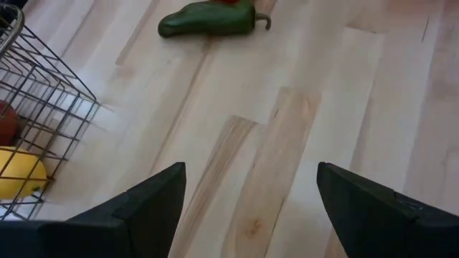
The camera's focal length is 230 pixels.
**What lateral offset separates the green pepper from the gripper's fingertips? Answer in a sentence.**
Centering the tool tip on the green pepper calls for a sideways translation of 2.8 cm to the left.

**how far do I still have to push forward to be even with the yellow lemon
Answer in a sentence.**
In the pointing direction, the distance still to close between the jaws and the yellow lemon is 11.3 cm.

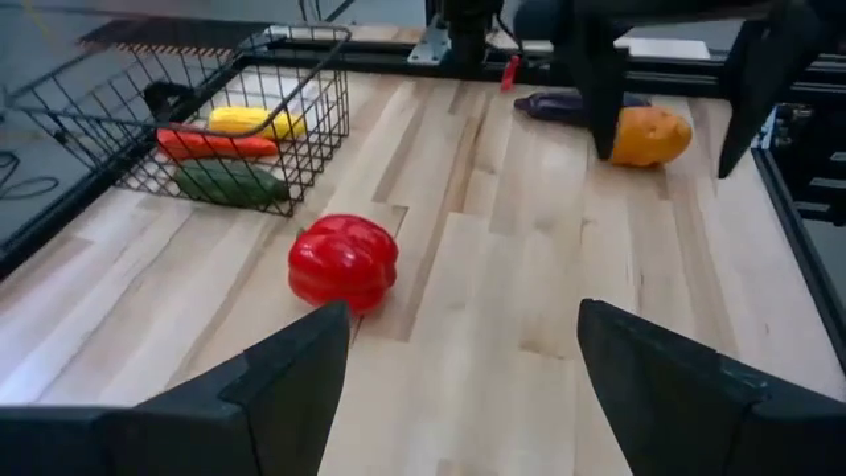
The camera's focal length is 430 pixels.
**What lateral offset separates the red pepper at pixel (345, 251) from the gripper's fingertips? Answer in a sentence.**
Centering the tool tip on the red pepper at pixel (345, 251) calls for a sideways translation of 7.3 cm to the left.

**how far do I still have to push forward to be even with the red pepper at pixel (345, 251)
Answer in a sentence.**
In the pointing direction, the distance still to close between the jaws and the red pepper at pixel (345, 251) is 20.8 cm.

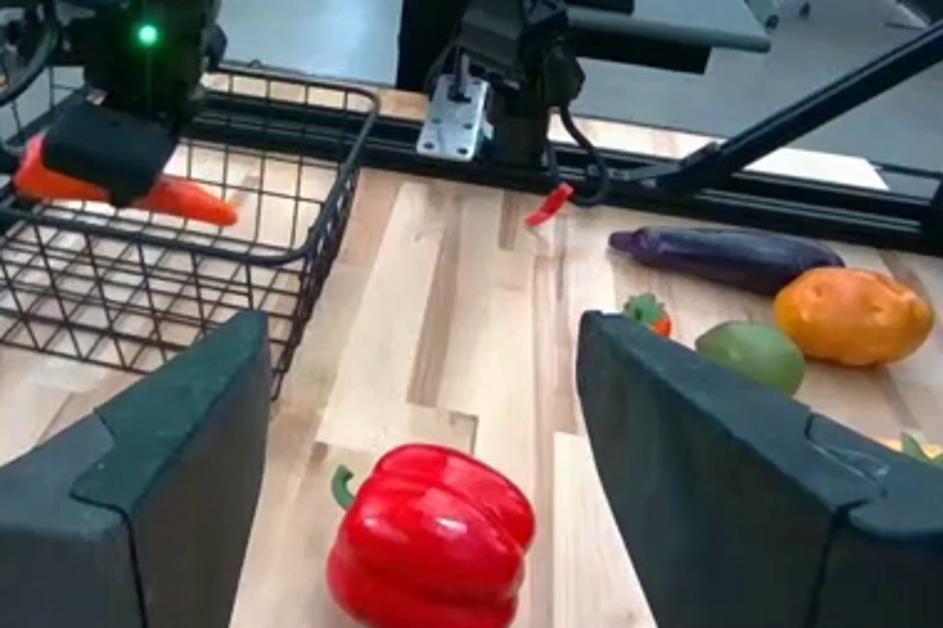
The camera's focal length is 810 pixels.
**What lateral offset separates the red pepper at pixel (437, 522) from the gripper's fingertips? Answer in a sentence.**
Centering the tool tip on the red pepper at pixel (437, 522) calls for a sideways translation of 2.3 cm to the right.

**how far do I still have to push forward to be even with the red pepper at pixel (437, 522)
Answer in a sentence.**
In the pointing direction, the distance still to close between the jaws and the red pepper at pixel (437, 522) is 16.5 cm.

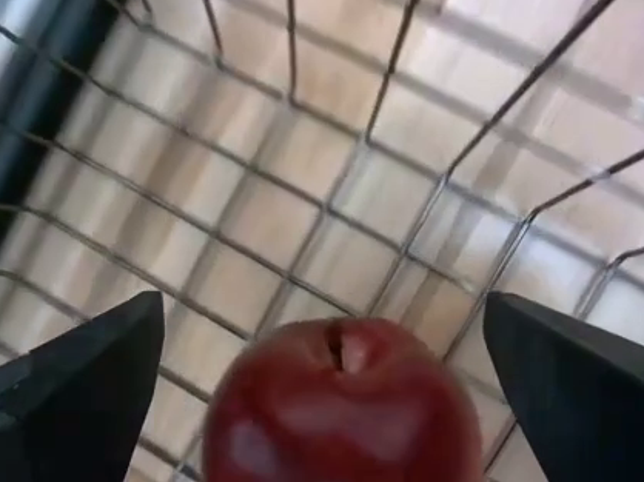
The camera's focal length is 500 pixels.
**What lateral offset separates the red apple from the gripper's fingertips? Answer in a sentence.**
Centering the tool tip on the red apple calls for a sideways translation of 0.2 cm to the right.

